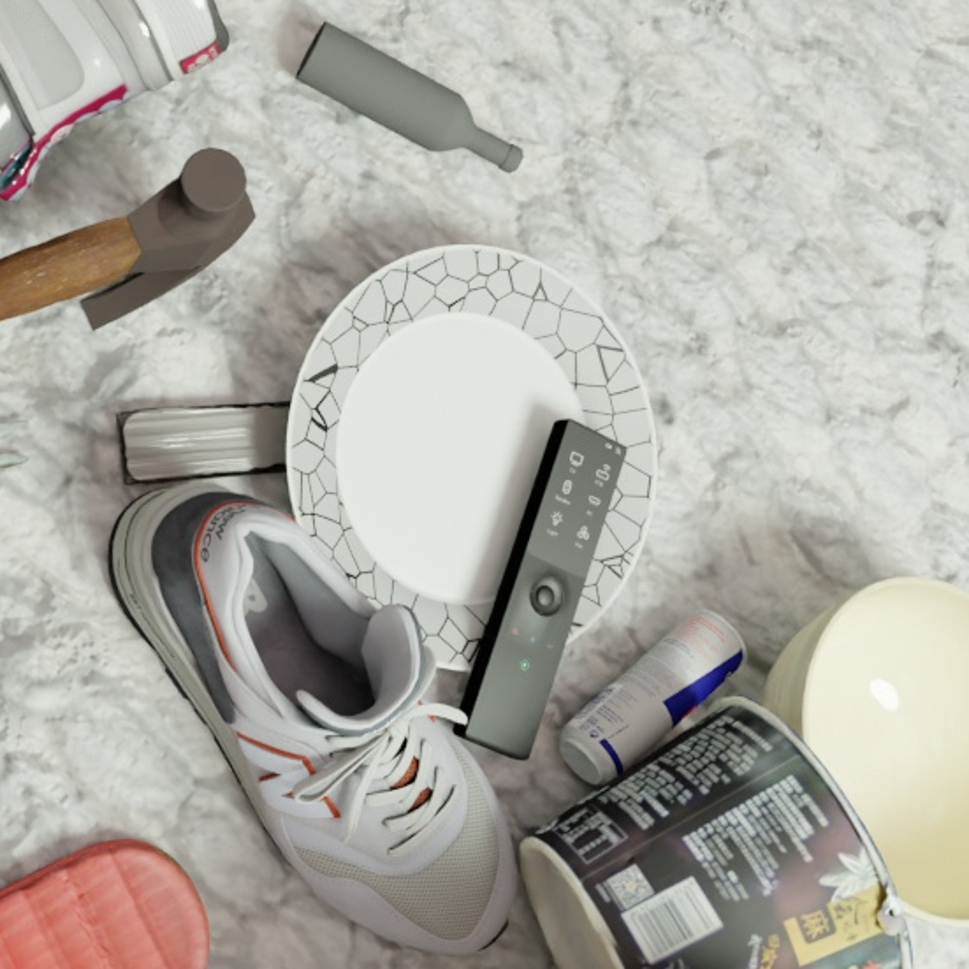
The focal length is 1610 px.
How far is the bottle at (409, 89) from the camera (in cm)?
75.8
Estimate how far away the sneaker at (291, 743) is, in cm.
63.7
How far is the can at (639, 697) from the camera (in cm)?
72.9
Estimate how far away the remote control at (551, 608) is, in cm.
71.5
